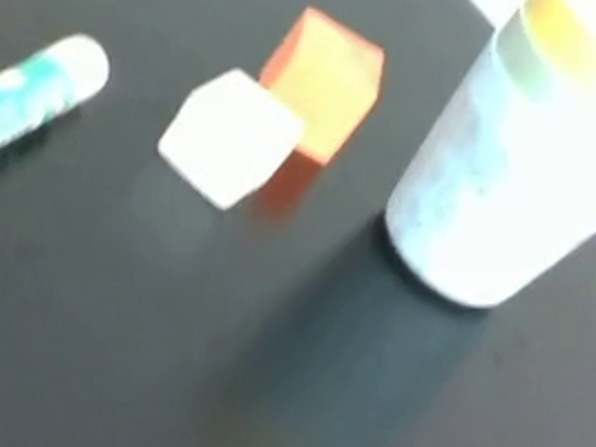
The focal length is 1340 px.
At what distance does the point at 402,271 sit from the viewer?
47.8 cm

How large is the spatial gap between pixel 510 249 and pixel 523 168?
36 millimetres

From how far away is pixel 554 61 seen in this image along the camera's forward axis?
0.419m

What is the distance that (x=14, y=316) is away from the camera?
364mm

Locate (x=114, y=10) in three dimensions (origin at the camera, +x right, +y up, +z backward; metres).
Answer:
(-0.067, 0.078, -0.488)

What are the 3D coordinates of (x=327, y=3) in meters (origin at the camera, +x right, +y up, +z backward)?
(0.013, 0.096, -0.581)

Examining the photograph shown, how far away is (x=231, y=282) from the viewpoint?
0.423 m

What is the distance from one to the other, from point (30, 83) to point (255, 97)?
0.280 feet

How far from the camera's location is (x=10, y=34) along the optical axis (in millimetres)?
443

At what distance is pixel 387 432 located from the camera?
0.418 metres

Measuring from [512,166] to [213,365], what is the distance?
0.120 m

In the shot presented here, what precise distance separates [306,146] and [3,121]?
0.133 m

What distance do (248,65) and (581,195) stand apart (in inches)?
5.60

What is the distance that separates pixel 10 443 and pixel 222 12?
238 mm

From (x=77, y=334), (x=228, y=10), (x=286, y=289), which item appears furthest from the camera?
(x=228, y=10)

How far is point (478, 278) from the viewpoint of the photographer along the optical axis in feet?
1.550

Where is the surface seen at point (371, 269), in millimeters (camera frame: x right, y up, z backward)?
(25, -16, -468)

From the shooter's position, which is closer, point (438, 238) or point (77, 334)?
point (77, 334)

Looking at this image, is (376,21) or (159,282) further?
(376,21)

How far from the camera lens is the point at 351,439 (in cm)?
40.7

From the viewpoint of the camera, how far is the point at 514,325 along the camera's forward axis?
49.6 cm

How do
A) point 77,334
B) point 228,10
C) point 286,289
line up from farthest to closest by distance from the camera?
point 228,10
point 286,289
point 77,334

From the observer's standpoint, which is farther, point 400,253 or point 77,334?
point 400,253
